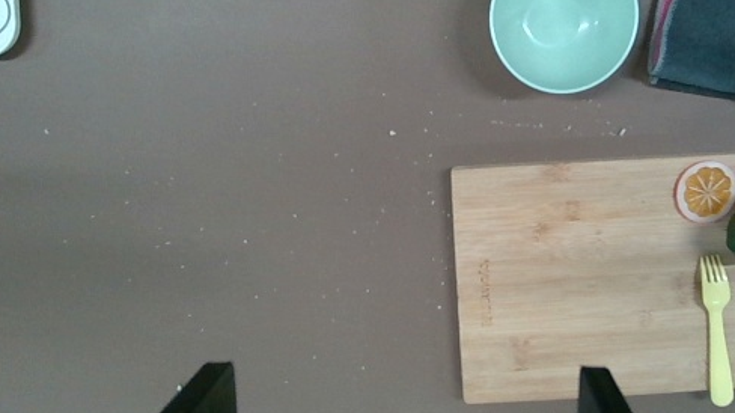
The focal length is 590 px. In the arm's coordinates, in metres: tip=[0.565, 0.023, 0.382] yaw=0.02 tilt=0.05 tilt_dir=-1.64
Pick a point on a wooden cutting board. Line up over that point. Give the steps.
Wooden cutting board: pixel (576, 255)
Going straight down, the gripper lands at: (437, 163)
Offset right in the image ~ 0.128 m
Offset up in the image ~ -0.088 m
Image right, in the arm's axes = (cos(yaw), sin(yaw)) = (cos(0.02), sin(0.02)) = (1.000, 0.020)
Image up, in the arm's axes = (-sin(yaw), cos(yaw)) = (-0.020, 1.000)
Move = offset right * image right + offset up * image up = 0.128 * (1.000, 0.020) + (-0.088) * (-0.020, 1.000) = (0.130, -0.085) m
Goal = tip + move = (0.565, 0.023) + (0.130, -0.085) = (0.695, -0.062) m
Length of the move = sqrt(0.130**2 + (-0.085)**2) = 0.155 m
Lined up to begin with (within 0.02 m)? 0.155 >= 0.02, so no
